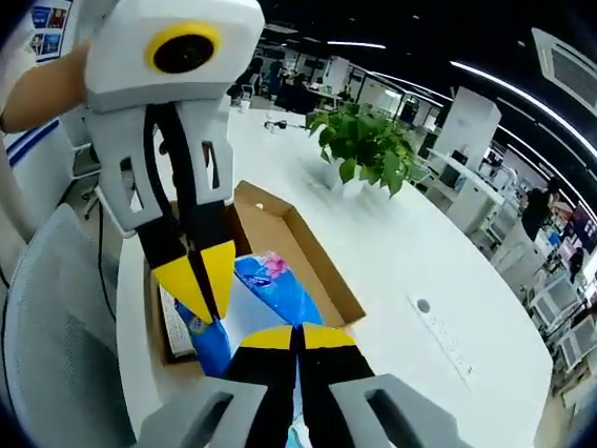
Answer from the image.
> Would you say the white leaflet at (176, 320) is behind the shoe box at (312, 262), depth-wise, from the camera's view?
No.
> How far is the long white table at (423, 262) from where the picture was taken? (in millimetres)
558
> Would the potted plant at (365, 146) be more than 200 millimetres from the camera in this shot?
Yes.
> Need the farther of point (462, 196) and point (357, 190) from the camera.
point (462, 196)
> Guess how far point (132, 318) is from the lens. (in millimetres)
255
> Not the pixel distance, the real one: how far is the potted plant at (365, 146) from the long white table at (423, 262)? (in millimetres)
367
